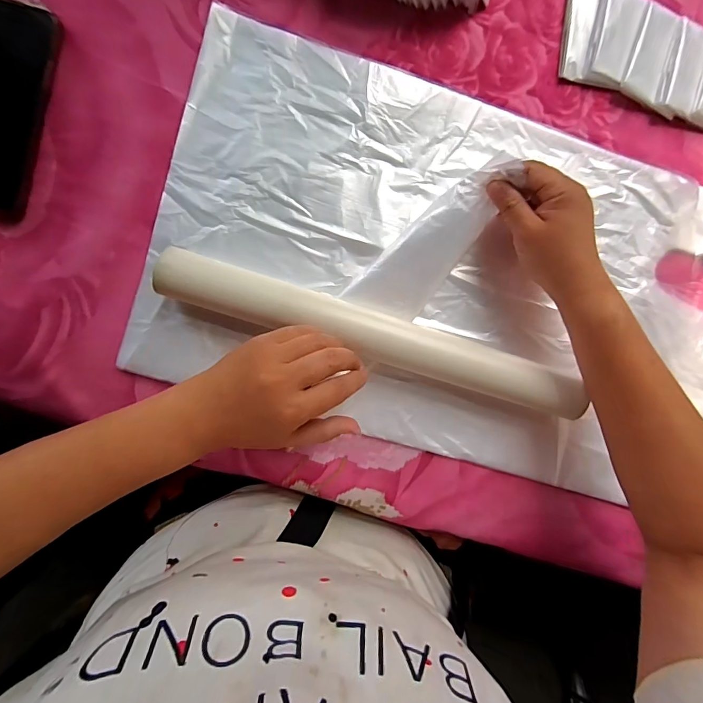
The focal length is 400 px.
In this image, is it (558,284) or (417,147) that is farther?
(417,147)

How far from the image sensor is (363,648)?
22.4 centimetres

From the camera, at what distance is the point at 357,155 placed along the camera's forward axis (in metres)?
0.334

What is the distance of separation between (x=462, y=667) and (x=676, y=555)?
15.4cm

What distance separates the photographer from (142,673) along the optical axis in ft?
0.654

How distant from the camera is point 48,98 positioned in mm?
321

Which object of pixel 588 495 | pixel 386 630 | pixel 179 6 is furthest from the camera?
pixel 588 495

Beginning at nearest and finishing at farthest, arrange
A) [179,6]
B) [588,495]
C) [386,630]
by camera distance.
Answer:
[386,630]
[179,6]
[588,495]

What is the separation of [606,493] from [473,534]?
12.7 cm

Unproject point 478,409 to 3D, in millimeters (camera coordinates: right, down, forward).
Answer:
(119, 52, 366)

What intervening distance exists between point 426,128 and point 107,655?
15.89 inches

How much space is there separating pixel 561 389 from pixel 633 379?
0.059m

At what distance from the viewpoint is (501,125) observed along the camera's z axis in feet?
1.094

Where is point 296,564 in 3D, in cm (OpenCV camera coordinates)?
(-3.6, 14.7, 28.8)

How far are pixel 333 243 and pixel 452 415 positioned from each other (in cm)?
18.8

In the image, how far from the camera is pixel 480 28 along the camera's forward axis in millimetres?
328

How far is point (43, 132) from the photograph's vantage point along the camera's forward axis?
325mm

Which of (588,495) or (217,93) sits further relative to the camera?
(588,495)

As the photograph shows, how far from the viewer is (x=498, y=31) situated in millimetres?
329

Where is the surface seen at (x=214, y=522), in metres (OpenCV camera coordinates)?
(-0.121, 0.152, 0.375)

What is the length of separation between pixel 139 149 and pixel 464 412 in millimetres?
358

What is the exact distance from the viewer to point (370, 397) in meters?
0.356
